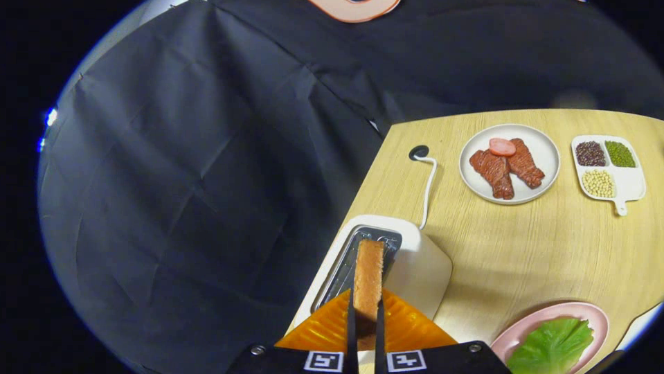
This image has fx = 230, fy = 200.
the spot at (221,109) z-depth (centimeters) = 72.9
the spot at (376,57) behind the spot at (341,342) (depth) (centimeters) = 56.8
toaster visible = Yes
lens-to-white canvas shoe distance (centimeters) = Not in frame
